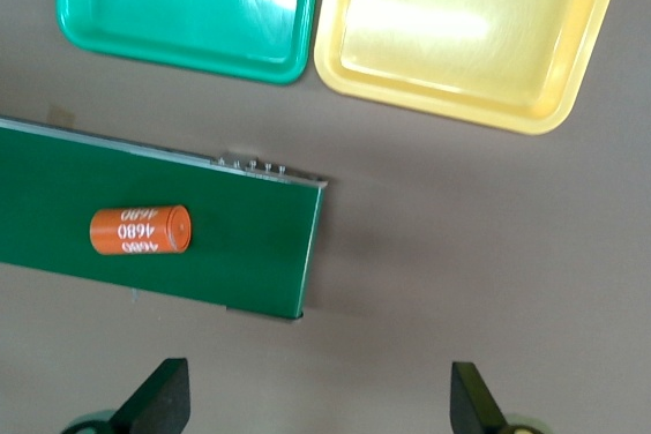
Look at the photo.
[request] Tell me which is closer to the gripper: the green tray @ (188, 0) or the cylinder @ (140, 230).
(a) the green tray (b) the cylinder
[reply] b
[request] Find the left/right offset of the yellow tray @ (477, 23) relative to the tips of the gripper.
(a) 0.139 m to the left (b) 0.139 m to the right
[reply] b
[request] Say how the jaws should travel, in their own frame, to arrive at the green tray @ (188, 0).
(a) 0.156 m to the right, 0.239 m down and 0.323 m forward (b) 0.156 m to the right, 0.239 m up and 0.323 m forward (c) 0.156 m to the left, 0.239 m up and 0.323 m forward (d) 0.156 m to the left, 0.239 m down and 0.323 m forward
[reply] c
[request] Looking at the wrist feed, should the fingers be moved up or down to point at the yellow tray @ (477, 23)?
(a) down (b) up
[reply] b
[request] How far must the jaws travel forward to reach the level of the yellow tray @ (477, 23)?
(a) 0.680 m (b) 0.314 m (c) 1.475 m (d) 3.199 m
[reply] b
